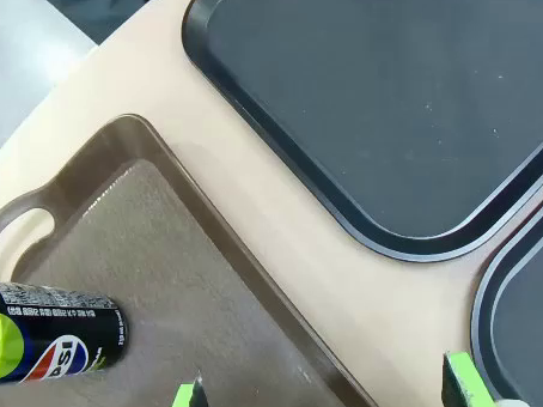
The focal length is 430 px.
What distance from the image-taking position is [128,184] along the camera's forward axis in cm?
28.4

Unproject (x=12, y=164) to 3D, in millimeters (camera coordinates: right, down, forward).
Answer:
(-219, -37, 322)

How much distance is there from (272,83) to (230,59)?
0.122ft

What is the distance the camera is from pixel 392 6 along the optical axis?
0.266 m

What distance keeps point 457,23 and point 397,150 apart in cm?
10.2

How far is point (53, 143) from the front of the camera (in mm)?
314

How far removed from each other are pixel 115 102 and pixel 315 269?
7.54 inches

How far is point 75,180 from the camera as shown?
28.2cm

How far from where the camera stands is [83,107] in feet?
1.027

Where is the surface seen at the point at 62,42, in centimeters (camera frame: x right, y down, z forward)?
(-57.1, -44.6, 103.9)

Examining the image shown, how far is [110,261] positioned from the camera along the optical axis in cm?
27.5

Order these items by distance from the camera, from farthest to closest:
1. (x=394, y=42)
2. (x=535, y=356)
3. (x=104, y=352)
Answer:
(x=394, y=42), (x=104, y=352), (x=535, y=356)

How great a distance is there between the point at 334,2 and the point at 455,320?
0.219 metres

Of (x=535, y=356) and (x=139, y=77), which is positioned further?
(x=139, y=77)

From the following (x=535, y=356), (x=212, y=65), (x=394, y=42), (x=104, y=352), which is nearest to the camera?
(x=535, y=356)

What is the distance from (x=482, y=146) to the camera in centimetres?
23.5

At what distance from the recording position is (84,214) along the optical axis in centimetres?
28.8

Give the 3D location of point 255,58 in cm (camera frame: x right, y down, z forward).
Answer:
(-1.2, -9.8, 28.0)

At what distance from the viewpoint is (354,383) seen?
0.699 feet

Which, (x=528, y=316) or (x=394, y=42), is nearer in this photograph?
(x=528, y=316)

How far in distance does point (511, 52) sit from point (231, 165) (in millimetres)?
198

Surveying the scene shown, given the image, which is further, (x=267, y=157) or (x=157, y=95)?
(x=157, y=95)

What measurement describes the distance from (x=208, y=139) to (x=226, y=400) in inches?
6.43
